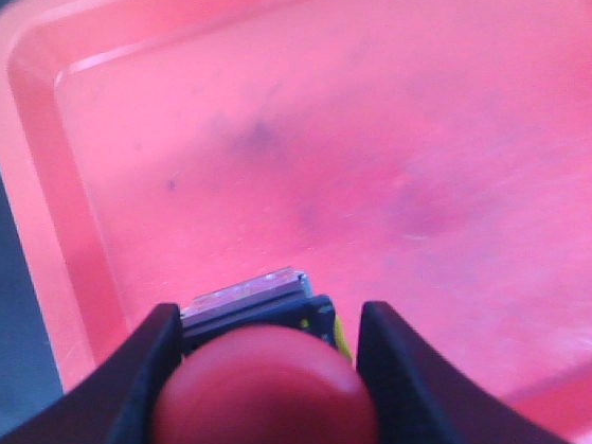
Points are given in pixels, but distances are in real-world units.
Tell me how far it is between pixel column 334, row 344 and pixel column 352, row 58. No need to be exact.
It comes to 20 cm.
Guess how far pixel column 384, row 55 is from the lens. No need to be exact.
Around 27 cm.
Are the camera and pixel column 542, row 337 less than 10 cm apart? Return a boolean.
false
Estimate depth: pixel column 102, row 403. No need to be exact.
8 cm.
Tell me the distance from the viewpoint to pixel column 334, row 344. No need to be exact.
It's 10 cm away.
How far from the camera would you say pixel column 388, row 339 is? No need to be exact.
Its depth is about 10 cm.
